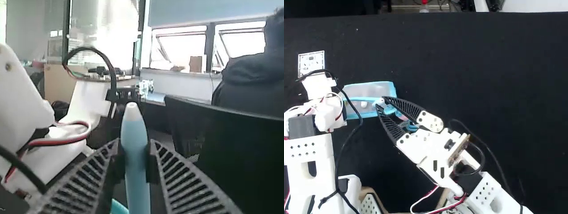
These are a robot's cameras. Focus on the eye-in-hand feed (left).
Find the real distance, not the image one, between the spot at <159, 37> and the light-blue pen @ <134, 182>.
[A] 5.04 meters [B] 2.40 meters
[B] 2.40 meters
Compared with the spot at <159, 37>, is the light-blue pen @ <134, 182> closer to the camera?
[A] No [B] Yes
[B] Yes
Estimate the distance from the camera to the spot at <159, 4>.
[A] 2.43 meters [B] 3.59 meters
[A] 2.43 meters
